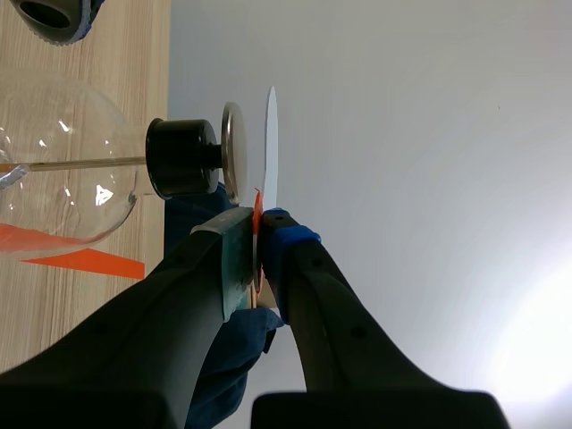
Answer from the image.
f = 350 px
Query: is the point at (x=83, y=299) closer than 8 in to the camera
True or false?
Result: false
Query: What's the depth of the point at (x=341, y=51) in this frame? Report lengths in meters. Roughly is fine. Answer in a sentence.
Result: The distance from the camera to the point at (x=341, y=51) is 0.74 m.
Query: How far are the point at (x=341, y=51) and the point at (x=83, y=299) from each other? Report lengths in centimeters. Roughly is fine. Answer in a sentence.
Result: In the real scene, the point at (x=341, y=51) and the point at (x=83, y=299) are separated by 67 cm, point to point.
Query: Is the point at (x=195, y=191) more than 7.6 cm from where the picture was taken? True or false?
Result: true
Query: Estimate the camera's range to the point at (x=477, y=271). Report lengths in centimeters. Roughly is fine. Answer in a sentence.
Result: Measured from the camera, the point at (x=477, y=271) is 107 cm away.
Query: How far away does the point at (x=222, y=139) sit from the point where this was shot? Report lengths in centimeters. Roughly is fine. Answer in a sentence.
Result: Along the camera's viewing axis, the point at (x=222, y=139) is 15 cm out.
